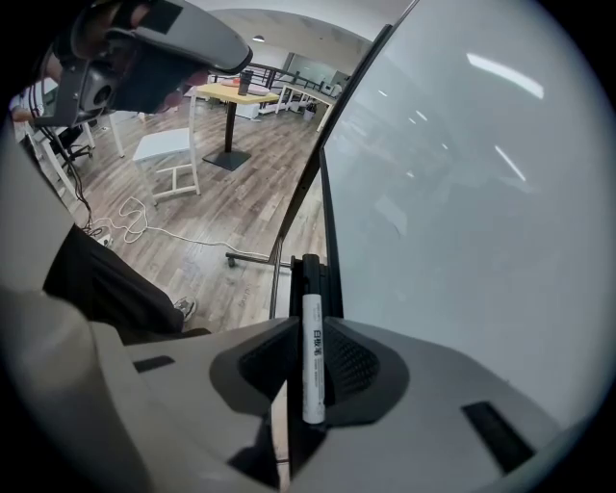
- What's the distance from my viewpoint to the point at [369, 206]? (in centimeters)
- Close to 13.0 centimeters.
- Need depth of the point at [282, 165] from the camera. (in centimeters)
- The depth is 166.0 centimeters.
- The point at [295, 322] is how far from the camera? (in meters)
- Looks like 0.081 meters.
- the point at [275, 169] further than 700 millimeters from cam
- yes
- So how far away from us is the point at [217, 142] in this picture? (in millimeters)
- Roughly 1444 millimeters.
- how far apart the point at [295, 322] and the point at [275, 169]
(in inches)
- Best guess: 71.1 inches.
